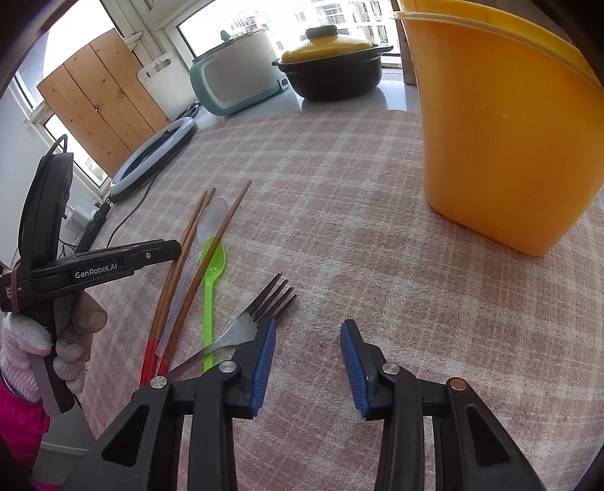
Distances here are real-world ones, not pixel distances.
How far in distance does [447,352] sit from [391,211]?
0.347 feet

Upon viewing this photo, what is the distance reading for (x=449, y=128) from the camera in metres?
0.085

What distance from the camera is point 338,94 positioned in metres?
0.272

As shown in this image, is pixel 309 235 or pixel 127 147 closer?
pixel 309 235

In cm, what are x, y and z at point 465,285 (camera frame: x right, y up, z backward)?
(10.0, -1.4, -11.9)

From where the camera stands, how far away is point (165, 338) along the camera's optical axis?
164 millimetres

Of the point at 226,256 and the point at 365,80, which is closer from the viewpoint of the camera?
the point at 226,256

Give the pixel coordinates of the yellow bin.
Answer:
(501, 124)

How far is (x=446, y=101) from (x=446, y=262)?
0.097 m

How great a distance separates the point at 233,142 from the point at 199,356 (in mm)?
289

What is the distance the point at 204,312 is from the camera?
164 mm

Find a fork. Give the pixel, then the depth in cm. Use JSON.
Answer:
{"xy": [249, 321], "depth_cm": 15.1}

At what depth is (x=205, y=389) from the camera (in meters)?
0.061

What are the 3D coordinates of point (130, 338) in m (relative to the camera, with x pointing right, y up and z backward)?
(-0.179, -0.078, -0.181)

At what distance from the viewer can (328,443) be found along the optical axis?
0.100 meters

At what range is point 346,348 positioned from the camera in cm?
10.0

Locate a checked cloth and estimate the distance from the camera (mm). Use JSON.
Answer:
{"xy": [378, 264], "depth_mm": 145}

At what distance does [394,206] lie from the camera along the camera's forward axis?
0.162 meters

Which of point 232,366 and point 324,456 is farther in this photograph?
point 324,456

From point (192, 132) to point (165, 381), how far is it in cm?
47.8
